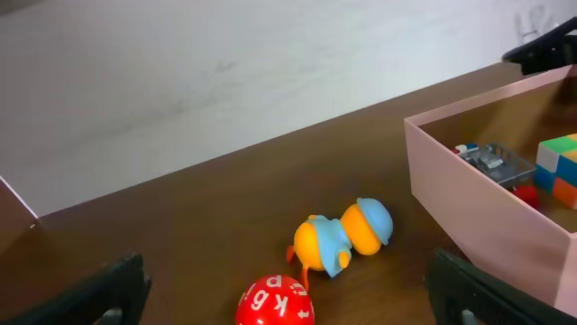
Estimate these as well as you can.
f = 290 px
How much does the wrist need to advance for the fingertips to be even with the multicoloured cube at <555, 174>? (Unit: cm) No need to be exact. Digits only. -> 18
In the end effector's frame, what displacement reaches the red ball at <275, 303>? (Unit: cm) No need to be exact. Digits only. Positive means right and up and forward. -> (-1, -11, 7)
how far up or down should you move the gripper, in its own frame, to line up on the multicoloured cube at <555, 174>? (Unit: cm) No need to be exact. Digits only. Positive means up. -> -6
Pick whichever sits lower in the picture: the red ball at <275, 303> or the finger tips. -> the red ball at <275, 303>
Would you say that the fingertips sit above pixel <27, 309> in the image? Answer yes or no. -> yes
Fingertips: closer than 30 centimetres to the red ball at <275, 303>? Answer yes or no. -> yes
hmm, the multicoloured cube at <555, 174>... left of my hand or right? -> right
